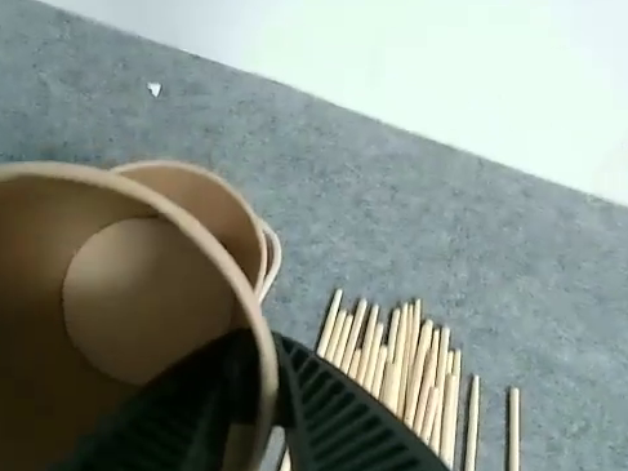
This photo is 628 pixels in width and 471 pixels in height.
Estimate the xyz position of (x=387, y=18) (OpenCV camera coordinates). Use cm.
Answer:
(5.0, -14.9, 40.3)

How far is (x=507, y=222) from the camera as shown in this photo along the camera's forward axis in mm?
458

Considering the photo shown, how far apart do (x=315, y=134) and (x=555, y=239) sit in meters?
0.20

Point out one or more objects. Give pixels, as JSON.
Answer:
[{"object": "brown paper cup", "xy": [52, 325]}]

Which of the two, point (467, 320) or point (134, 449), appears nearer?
point (134, 449)

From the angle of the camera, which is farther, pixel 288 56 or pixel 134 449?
pixel 288 56

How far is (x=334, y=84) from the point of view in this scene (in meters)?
0.46

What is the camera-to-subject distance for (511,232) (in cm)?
45.5

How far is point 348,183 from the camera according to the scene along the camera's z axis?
441mm

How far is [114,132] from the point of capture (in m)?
0.41

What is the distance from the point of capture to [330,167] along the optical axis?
0.44 m

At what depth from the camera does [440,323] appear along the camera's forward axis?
40.6 centimetres

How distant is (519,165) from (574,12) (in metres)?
0.15

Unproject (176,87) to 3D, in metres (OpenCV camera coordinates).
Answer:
(-0.106, -0.114, 0.445)

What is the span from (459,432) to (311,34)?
0.965ft

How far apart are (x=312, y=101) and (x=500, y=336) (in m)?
0.23

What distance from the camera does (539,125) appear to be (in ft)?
1.48
